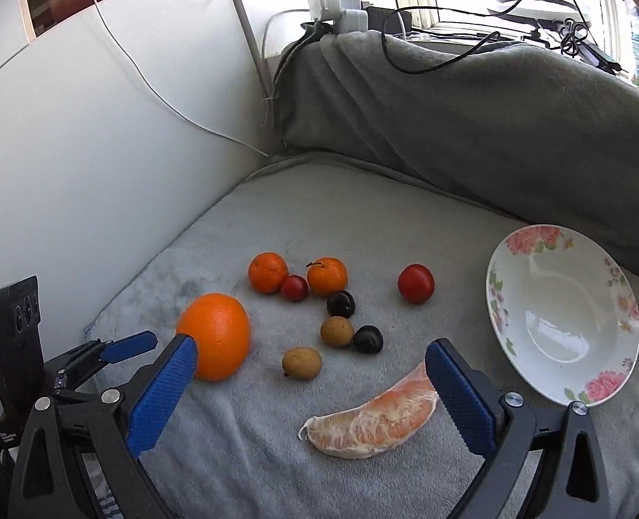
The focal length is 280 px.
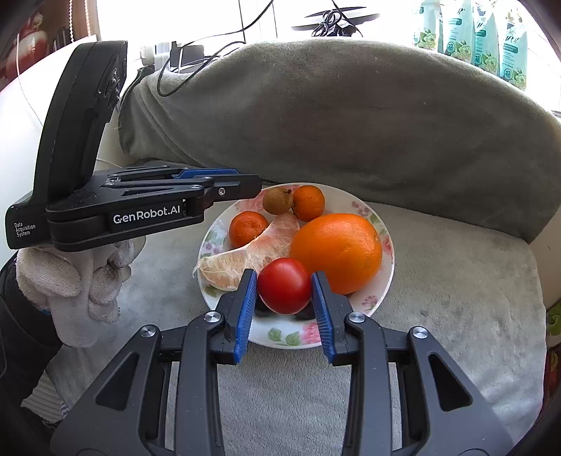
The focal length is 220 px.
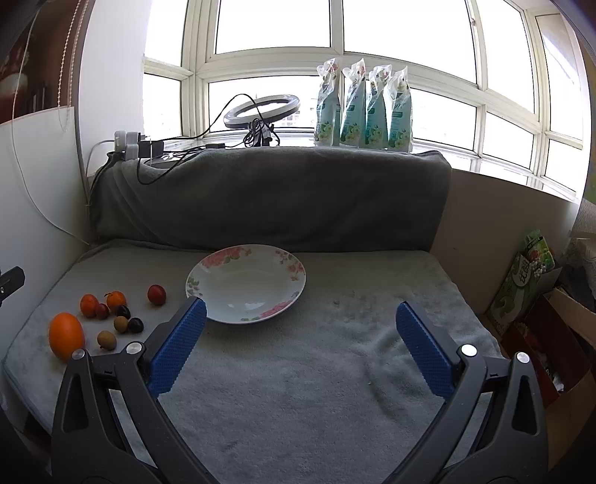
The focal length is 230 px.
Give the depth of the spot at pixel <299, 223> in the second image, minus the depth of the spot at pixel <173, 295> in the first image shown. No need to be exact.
-7 centimeters.

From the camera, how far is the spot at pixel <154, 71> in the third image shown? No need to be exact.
60 centimeters.

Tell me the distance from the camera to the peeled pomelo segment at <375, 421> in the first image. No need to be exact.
15 centimeters.

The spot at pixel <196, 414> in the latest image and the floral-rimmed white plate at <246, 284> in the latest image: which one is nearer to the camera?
The spot at pixel <196, 414> in the latest image.

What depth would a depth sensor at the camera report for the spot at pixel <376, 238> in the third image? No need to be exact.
42 centimeters.

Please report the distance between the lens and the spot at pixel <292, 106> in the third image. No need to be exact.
59 centimeters.

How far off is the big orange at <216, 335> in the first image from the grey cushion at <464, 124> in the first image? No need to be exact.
30 centimeters.

